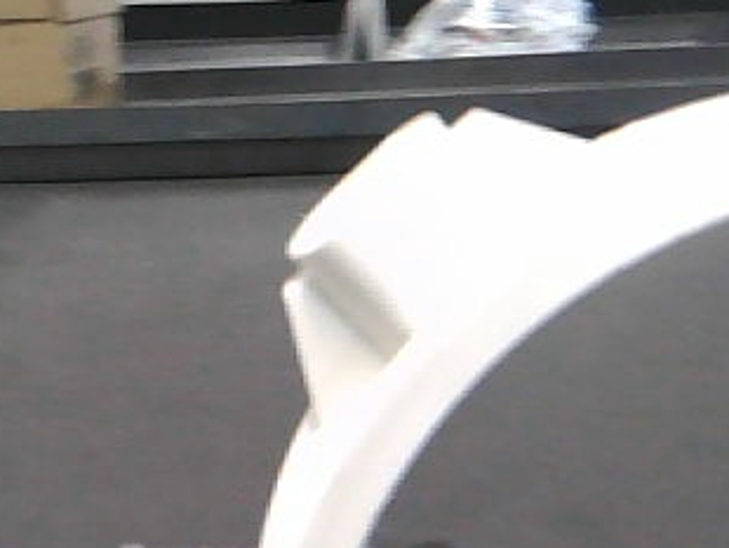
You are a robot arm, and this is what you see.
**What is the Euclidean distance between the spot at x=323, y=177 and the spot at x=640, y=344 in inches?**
Roughly 15.7 inches

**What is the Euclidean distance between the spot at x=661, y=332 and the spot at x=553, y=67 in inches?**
Roughly 20.2 inches

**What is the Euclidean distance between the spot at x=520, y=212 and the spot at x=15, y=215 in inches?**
Roughly 40.8 inches

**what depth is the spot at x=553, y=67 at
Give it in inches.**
Roughly 50.6 inches

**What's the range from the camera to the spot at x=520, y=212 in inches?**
Roughly 3.8 inches

